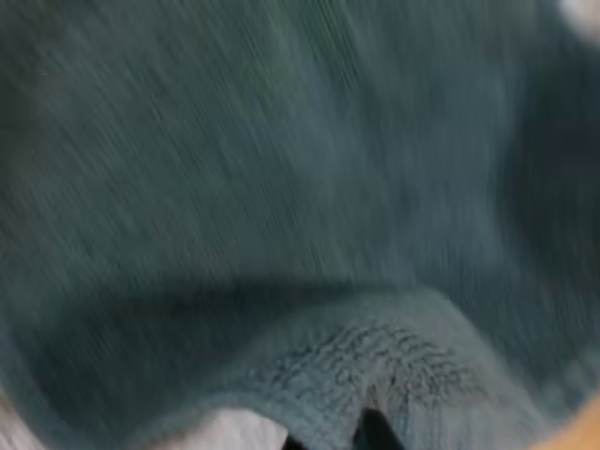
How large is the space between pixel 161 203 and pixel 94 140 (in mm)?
18

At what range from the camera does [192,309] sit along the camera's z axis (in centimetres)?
12.2

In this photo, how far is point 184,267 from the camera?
0.404ft

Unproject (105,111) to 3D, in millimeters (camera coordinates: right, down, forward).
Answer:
(-41, -24, 113)

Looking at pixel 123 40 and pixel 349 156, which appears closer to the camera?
pixel 123 40

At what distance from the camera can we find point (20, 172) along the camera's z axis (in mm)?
105

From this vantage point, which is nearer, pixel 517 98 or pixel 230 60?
pixel 230 60

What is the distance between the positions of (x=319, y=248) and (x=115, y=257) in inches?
1.90

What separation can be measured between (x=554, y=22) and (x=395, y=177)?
0.077 metres

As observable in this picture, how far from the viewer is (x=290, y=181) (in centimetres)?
13.7

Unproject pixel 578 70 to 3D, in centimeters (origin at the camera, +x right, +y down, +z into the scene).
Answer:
(8.3, -5.1, 18.0)

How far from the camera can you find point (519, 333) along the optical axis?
0.556 feet

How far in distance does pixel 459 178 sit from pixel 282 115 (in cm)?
6.1

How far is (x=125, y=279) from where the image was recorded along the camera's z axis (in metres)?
0.117

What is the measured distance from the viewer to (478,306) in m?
0.167

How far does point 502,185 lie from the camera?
0.174 m

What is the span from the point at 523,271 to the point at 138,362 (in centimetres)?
11.5

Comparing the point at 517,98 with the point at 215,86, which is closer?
the point at 215,86

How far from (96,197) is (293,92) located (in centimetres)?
5.2

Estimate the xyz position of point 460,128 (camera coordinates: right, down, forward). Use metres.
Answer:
(0.043, -0.031, 0.169)

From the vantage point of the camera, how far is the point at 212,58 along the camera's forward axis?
4.88 inches
